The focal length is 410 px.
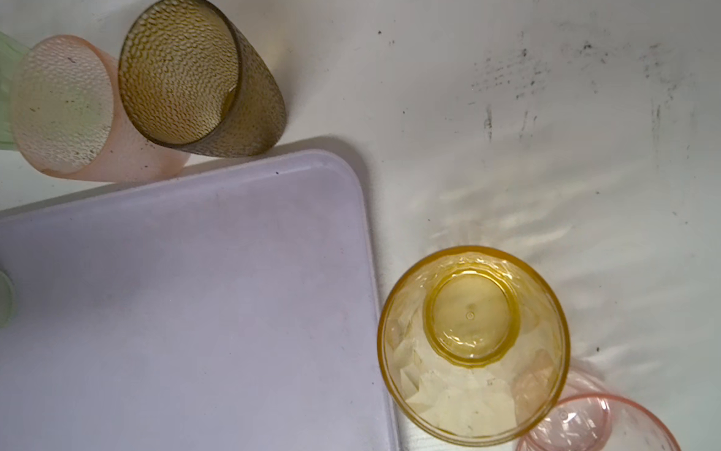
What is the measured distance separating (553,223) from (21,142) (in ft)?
1.033

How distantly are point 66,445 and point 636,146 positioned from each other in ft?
1.516

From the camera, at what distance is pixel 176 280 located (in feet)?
1.037

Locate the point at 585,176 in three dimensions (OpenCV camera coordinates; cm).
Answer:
(13.7, -2.7, 24.5)

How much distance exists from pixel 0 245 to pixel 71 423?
5.77 inches

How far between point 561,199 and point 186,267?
264 mm

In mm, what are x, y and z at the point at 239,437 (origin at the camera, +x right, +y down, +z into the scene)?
(-87, 146, 297)

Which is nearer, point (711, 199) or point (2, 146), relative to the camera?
point (711, 199)

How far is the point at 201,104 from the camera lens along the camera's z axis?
0.292 metres

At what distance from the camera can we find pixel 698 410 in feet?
0.723

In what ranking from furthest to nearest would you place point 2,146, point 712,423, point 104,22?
point 104,22
point 2,146
point 712,423

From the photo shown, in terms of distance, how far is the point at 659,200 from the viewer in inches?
9.16

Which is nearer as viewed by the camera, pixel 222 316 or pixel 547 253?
pixel 547 253

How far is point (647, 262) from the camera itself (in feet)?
0.763

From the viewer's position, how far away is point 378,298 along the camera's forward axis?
26.9 centimetres

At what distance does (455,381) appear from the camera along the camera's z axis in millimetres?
253

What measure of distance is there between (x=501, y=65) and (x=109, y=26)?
29.0 cm

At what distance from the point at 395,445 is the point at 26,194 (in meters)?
0.344

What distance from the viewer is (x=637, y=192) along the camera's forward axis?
0.236m

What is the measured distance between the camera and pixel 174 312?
31.5 cm

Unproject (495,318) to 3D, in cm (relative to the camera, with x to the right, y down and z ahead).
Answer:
(8.6, 5.6, 25.3)

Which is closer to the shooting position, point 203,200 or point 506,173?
point 506,173

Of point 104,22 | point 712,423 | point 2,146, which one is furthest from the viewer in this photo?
point 104,22
